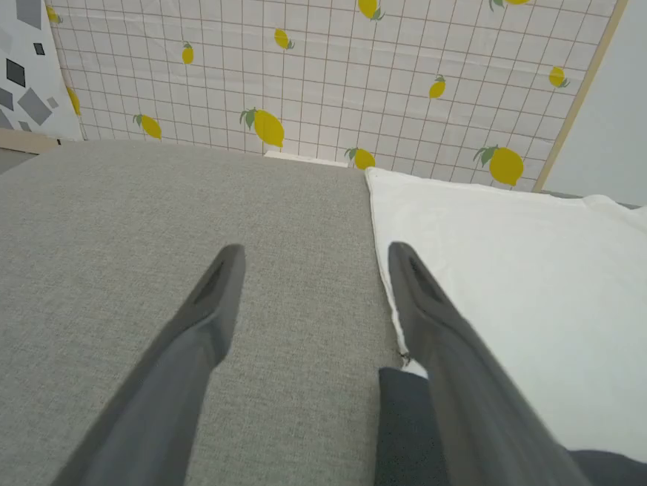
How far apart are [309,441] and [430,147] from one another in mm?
796

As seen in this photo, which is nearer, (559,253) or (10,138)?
(559,253)

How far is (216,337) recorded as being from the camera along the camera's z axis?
0.085 meters

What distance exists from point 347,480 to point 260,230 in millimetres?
187

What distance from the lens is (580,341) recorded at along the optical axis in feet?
0.778

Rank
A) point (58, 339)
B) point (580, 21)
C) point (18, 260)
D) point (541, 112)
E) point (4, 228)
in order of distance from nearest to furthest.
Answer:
1. point (58, 339)
2. point (18, 260)
3. point (4, 228)
4. point (580, 21)
5. point (541, 112)

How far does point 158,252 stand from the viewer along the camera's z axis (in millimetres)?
268

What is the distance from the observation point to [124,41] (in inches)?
32.12

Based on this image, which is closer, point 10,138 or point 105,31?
point 105,31

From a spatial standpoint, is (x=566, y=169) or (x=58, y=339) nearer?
(x=58, y=339)

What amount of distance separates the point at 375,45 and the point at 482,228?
578 millimetres

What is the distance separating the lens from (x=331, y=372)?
0.666ft

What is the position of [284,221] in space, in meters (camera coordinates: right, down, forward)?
(-0.034, -0.019, 0.311)

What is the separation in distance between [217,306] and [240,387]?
12.2cm

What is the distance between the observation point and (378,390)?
197 mm

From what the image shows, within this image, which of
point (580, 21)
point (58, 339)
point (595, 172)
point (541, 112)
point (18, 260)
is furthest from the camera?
point (595, 172)

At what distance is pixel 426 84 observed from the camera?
78.3 cm

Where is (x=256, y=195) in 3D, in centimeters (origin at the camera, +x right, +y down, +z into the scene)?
(-6.4, -4.5, 34.2)

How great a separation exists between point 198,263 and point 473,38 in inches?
28.75

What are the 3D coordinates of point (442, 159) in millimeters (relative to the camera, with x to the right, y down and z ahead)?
(277, -198, 871)

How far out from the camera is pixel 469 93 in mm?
778

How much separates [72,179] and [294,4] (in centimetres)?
60.1

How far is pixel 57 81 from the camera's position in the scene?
0.890 meters
